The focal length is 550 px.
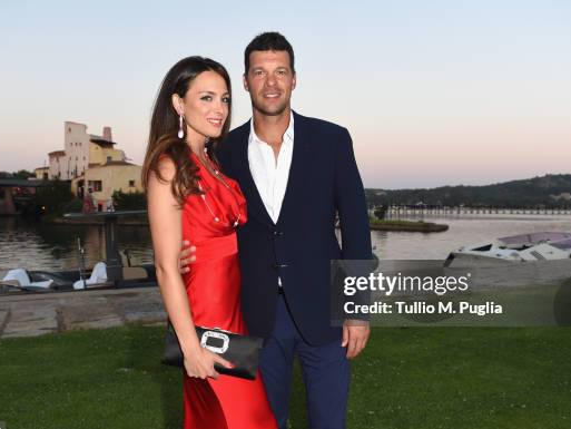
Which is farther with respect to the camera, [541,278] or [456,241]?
[456,241]

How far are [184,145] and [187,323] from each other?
75cm

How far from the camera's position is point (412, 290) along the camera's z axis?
12.5 meters

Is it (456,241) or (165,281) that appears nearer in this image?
(165,281)

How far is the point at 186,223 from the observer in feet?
7.58

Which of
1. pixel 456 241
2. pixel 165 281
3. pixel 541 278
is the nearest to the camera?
pixel 165 281

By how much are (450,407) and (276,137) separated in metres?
3.18

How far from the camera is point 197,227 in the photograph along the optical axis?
91.2 inches

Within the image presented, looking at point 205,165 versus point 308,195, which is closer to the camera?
point 205,165

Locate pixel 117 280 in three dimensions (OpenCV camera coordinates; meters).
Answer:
(-4.63, 1.80, 15.06)

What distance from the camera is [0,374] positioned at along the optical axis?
5.83 m

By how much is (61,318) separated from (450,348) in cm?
584

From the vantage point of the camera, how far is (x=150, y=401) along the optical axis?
5.05 metres

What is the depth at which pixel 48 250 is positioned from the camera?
5227 cm

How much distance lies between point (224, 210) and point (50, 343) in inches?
222

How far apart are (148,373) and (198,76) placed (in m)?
4.21

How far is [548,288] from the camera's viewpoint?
1054 centimetres

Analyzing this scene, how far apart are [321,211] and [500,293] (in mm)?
8251

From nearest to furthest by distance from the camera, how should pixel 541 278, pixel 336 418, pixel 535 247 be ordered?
pixel 336 418, pixel 541 278, pixel 535 247

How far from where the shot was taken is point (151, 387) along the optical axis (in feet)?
17.8

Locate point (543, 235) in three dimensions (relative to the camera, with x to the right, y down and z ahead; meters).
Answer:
(13.09, 1.07, 28.42)

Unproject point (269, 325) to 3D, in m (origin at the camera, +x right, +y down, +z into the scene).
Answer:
(-0.08, 0.58, 2.86)

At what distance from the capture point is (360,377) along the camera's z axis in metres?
5.67
